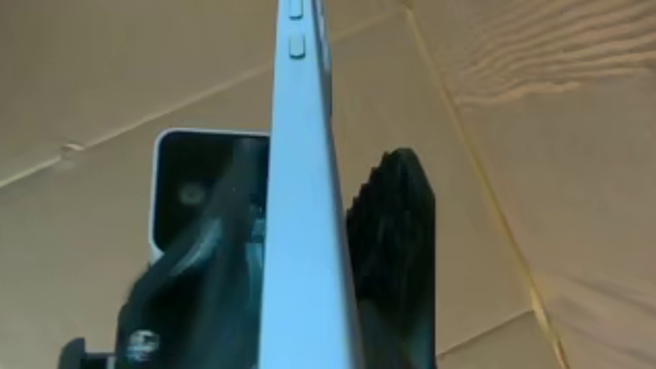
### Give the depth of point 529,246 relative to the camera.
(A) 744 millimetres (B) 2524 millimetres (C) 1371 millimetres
(A) 744 millimetres

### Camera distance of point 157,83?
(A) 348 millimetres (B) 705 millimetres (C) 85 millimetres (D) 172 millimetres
(B) 705 millimetres

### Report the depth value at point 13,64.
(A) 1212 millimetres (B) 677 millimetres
(B) 677 millimetres

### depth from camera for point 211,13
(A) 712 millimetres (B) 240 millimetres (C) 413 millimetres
(A) 712 millimetres

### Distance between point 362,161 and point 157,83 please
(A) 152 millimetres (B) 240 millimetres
(B) 240 millimetres

